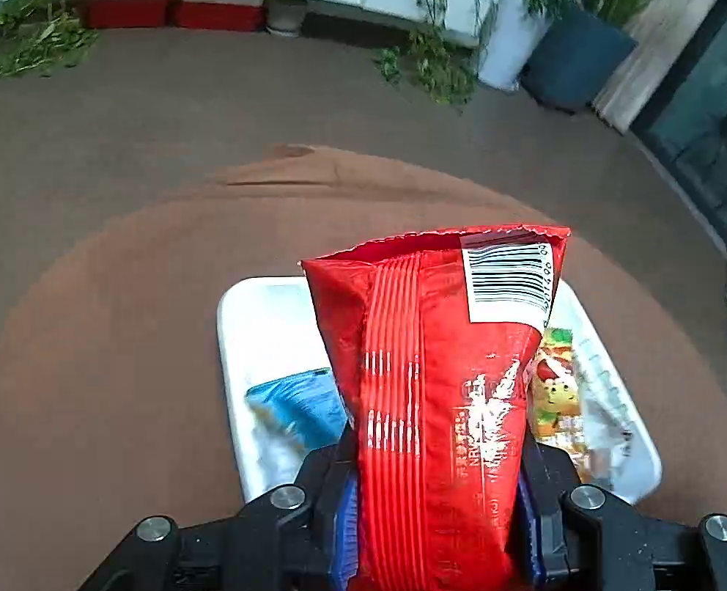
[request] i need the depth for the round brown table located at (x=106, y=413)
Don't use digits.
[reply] twenty-four centimetres
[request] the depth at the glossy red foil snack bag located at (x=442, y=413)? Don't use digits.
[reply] nine centimetres
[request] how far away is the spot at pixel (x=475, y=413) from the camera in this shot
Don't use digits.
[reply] nine centimetres
